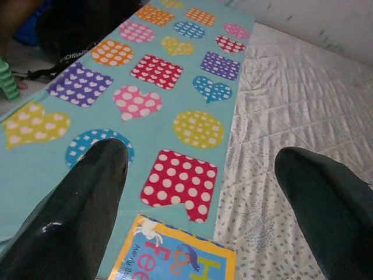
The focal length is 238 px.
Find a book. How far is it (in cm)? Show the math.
Location: (174, 259)
Edges: (122, 247), (224, 247)
Span in the image = 224 - 122 = 102 px
True span ≈ 17.1 cm
Depth = focal length × true span / span in the image = 238 × 17.1 / 102 = 39.9 cm
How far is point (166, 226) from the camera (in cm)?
41.1
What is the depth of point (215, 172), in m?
0.524
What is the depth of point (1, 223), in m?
0.352
